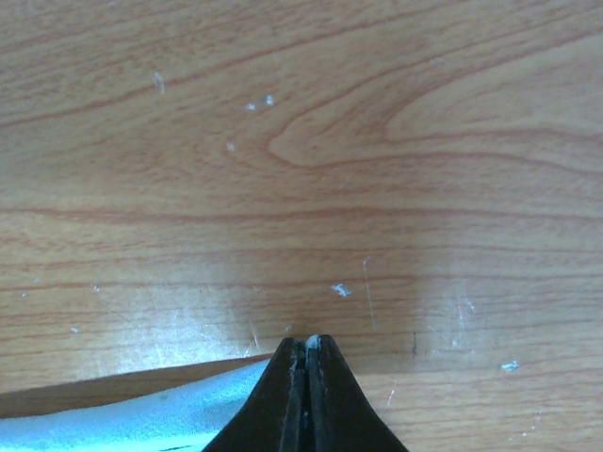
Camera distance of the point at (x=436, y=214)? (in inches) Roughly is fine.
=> 3
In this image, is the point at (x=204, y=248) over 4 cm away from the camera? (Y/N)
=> Y
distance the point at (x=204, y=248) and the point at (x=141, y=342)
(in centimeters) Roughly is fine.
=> 3
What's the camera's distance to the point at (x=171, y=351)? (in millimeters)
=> 100
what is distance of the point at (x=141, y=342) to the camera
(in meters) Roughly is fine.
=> 0.10
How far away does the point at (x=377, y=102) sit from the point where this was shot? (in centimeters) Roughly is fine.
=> 8
